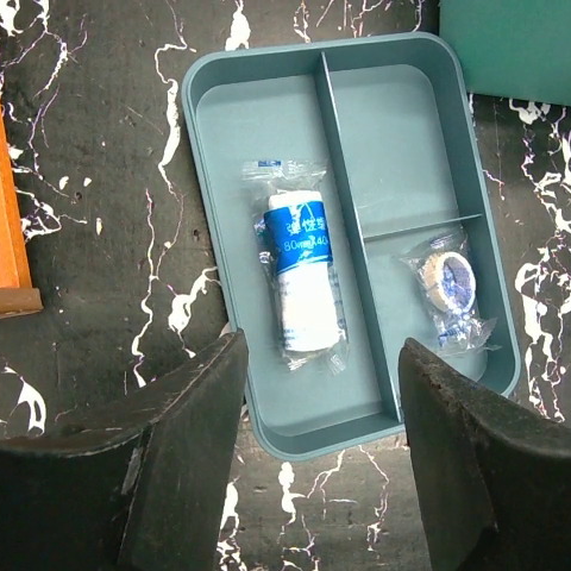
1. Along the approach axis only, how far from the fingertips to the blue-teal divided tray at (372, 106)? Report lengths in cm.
18.3 cm
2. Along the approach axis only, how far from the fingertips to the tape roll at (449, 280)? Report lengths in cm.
9.7 cm
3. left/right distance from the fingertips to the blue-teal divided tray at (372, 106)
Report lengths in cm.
right 2.9 cm
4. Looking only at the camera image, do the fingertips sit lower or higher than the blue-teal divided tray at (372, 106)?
lower
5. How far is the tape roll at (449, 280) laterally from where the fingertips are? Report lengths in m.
right 0.073 m
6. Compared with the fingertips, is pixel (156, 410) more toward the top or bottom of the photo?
bottom
